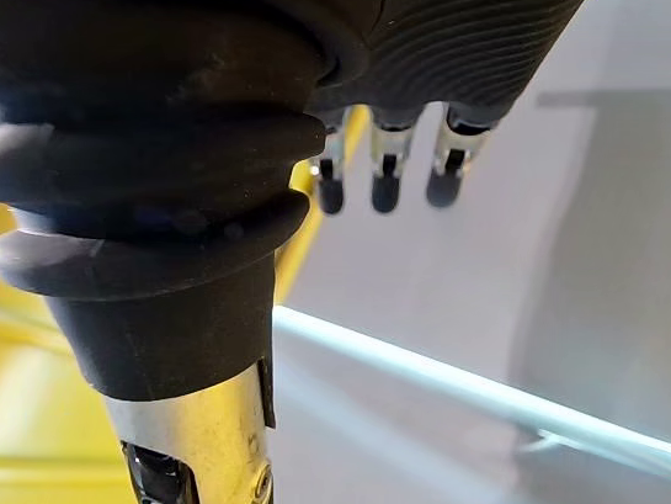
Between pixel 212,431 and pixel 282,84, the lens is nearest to pixel 282,84.
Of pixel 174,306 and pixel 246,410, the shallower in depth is pixel 174,306.
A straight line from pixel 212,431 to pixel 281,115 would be 6.9 centimetres long.
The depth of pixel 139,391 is 7.5 centimetres.
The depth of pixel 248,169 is 6.0 centimetres.
